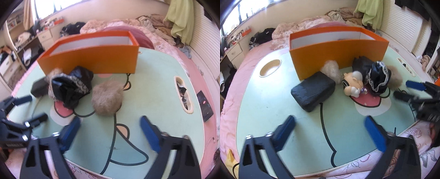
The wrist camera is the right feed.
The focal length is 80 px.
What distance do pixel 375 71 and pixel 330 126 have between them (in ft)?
0.357

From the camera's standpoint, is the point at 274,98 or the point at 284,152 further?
the point at 274,98

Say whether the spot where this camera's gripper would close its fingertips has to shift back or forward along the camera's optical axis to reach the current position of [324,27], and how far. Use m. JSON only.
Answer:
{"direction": "forward", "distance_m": 0.067}

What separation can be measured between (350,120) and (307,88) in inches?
2.97

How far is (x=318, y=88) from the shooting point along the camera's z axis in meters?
0.113

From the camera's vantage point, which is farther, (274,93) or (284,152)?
(274,93)

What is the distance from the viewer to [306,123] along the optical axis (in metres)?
0.114

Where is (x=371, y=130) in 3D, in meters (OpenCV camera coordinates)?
(0.050, 0.044, 0.085)

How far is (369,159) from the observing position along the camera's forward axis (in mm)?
72

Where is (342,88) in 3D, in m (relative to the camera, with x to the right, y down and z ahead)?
(0.023, -0.008, 0.148)

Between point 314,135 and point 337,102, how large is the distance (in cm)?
6.2

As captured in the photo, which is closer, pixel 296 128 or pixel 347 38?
pixel 296 128

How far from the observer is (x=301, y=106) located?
0.105m

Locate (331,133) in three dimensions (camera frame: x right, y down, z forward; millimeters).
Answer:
(3, 55, 106)

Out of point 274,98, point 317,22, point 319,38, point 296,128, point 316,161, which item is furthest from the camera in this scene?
point 317,22

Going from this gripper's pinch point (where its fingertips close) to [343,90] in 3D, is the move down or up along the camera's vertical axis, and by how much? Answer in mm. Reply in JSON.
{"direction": "up", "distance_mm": 39}

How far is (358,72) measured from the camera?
0.132 m

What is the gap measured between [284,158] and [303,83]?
0.387 feet

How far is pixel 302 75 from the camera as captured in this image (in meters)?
0.150

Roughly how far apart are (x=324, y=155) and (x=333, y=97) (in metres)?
0.090

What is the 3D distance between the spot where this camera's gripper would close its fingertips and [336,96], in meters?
0.031

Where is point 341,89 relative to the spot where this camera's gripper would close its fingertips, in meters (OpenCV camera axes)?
(0.021, -0.040, 0.016)

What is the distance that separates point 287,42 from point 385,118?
74.7 cm

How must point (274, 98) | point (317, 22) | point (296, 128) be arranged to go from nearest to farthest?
point (296, 128) < point (274, 98) < point (317, 22)

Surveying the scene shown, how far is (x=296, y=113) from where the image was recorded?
12.2 centimetres

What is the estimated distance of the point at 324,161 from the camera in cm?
8.4

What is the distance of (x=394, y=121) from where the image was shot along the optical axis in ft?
0.353
